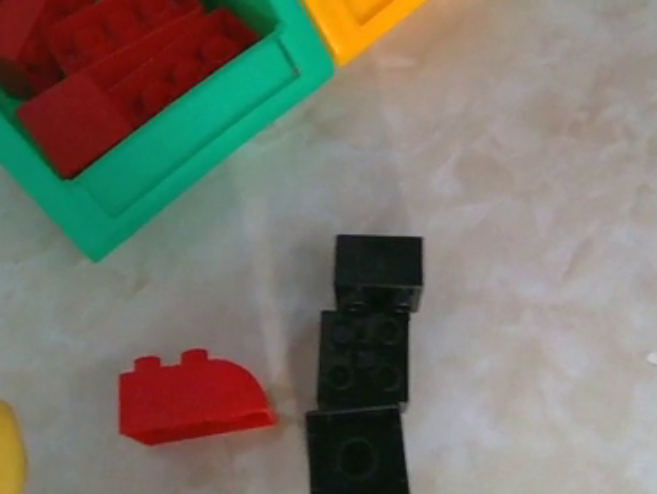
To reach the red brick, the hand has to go left.
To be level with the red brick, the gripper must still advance 4.0 inches.
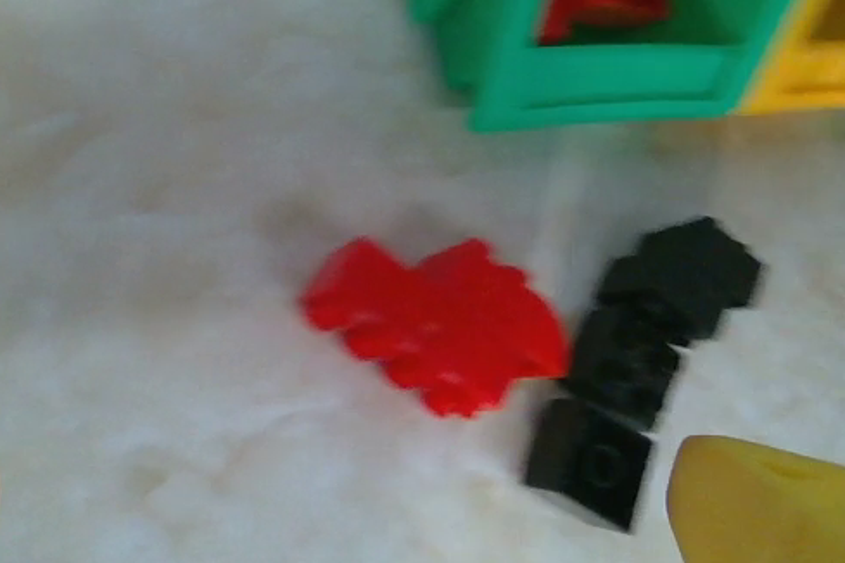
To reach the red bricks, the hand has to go right.
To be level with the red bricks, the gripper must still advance 3.8 inches.
